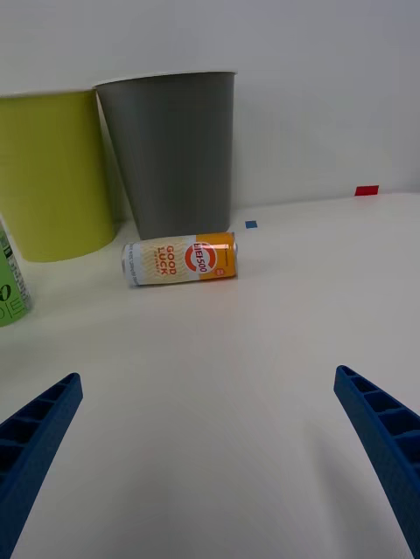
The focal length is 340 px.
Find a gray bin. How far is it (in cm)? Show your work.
Position in the image: (174, 150)
Endpoints: (117, 160), (231, 149)
Span in pixels = √((231 − 117)² + (160 − 149)²) = 115 px
Actual span ≈ 16.9 cm
Depth = focal length × actual span / span in pixels = 340 × 16.9 / 115 = 50.0 cm
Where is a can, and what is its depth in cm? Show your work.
Position in the image: (212, 255)
Endpoints: (122, 264), (235, 254)
Span in pixels = √((235 − 122)² + (264 − 254)²) = 113 px
Actual span ≈ 13.0 cm
Depth = focal length × actual span / span in pixels = 340 × 13.0 / 113 = 39.1 cm
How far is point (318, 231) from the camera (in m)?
0.52
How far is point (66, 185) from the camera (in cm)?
48.7
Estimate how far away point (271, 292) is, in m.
0.38
